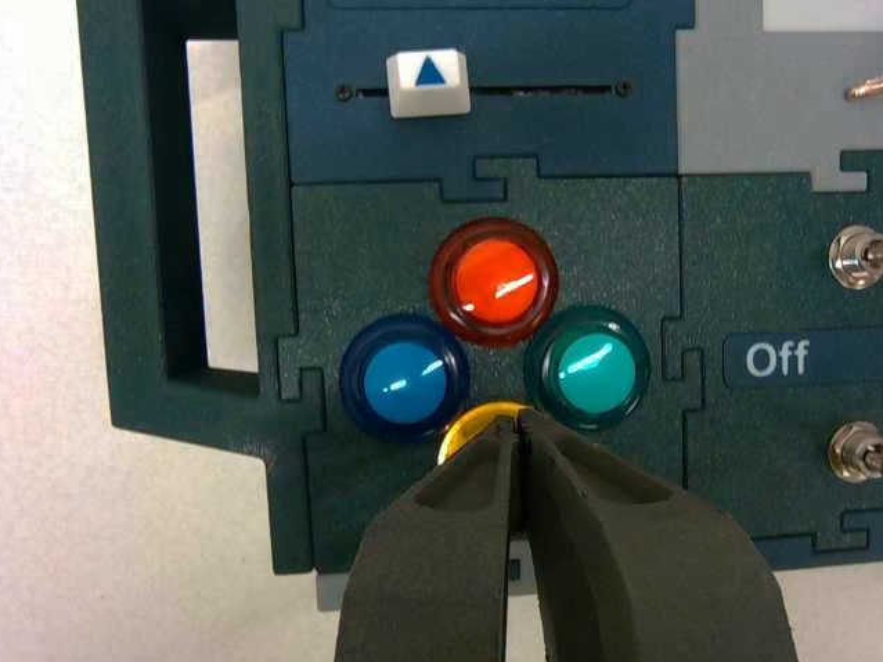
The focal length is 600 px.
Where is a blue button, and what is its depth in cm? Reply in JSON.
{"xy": [404, 377], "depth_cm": 14.5}
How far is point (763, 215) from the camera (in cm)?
15.9
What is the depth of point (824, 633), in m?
0.264
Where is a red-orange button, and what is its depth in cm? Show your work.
Location: (494, 281)
Edges: (428, 282), (558, 282)
Apparent size = 558 − 428 = 130 px
Physical size ≈ 3.2 cm
Depth = focal length × physical size / apparent size = 600 × 3.2 / 130 = 14.8 cm
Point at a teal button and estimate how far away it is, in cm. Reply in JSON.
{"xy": [586, 366], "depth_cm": 14.9}
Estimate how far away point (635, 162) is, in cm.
15.5
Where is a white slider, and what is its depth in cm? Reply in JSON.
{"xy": [429, 82], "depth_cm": 13.5}
